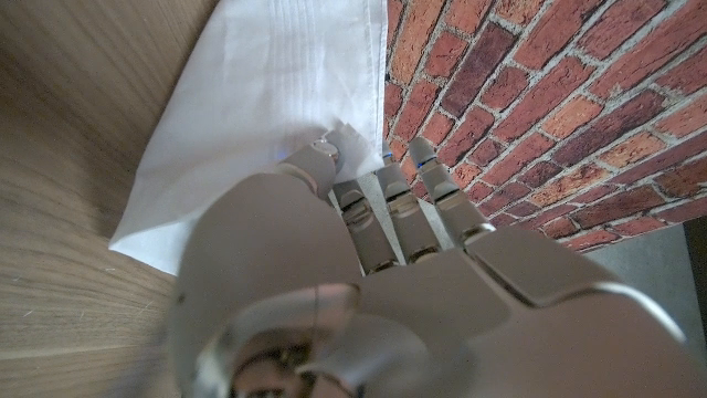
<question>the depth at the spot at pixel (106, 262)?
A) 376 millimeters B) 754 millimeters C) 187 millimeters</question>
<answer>C</answer>
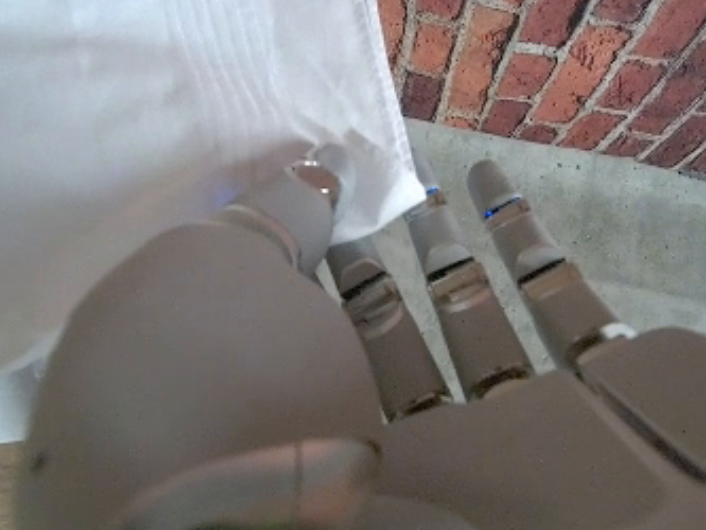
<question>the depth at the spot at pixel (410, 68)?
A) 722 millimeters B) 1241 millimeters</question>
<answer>A</answer>
